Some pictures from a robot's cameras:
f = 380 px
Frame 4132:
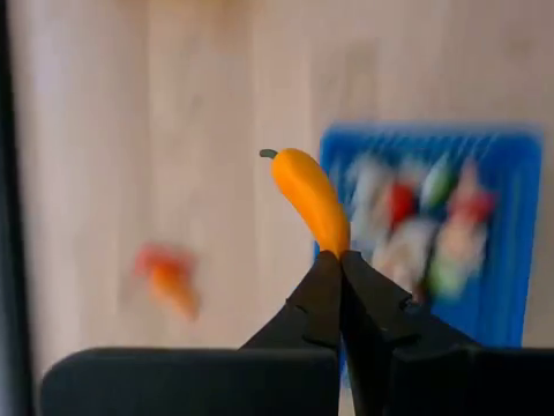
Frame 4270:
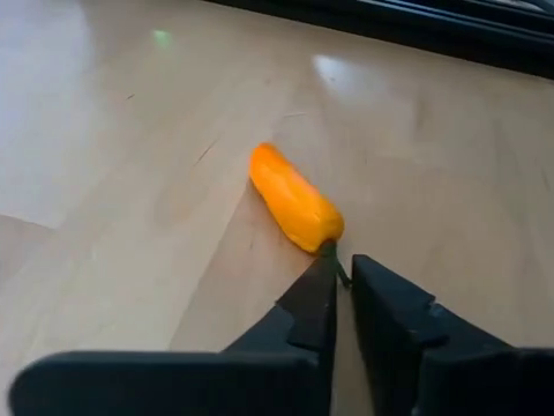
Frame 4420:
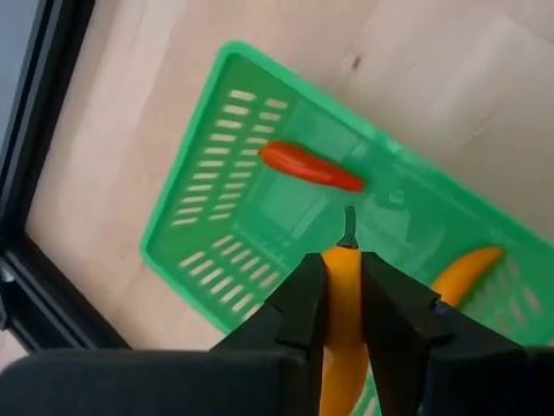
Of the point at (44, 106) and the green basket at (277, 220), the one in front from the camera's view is the green basket at (277, 220).
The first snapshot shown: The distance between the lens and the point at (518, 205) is 210 millimetres.
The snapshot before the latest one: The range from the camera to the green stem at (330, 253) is 103 millimetres.
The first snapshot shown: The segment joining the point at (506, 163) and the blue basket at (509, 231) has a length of 42 millimetres.
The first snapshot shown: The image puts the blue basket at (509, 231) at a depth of 217 millimetres.
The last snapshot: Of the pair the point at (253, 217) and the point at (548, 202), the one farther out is the point at (253, 217).
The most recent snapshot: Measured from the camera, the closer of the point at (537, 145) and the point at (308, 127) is the point at (537, 145).
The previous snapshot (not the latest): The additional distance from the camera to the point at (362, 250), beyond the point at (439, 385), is 58 millimetres.
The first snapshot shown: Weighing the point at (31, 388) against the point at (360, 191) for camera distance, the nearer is the point at (360, 191).
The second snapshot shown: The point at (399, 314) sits 67 millimetres from the camera.
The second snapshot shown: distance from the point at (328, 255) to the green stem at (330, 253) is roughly 1 millimetre
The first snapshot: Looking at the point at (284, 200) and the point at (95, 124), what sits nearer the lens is the point at (284, 200).
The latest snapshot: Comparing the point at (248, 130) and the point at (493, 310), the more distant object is the point at (248, 130).
